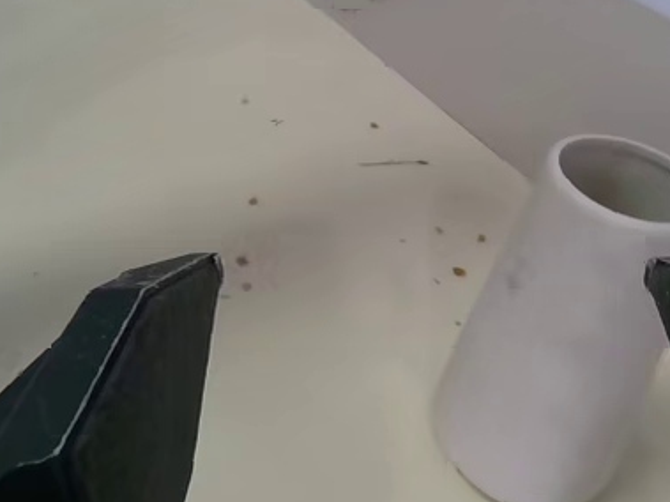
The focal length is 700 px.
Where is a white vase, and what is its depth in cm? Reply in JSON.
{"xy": [545, 382], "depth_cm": 24.8}
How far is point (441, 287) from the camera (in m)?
0.384
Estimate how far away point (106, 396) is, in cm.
6.3
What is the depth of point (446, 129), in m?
0.530
